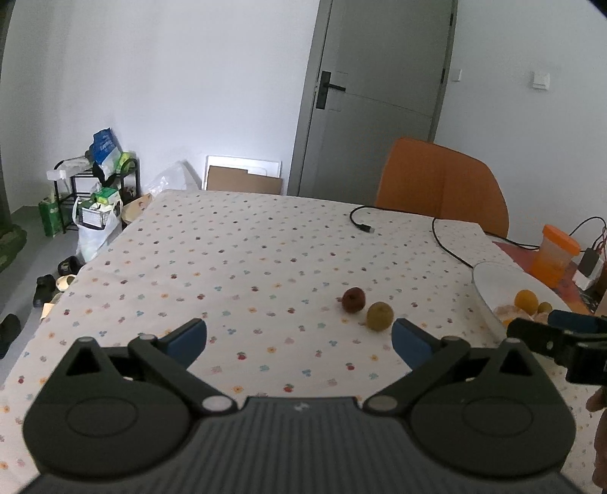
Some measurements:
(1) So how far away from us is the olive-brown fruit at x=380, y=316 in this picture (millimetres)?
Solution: around 256 mm
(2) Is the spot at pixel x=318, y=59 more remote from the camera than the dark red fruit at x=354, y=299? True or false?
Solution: true
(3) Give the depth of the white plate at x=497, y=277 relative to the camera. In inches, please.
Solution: around 13.6 in
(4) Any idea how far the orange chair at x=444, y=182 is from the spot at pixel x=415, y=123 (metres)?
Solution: around 1.048 m
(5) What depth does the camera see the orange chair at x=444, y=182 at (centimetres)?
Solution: around 76.0 cm
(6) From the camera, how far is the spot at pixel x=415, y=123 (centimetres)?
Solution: around 155.8 cm
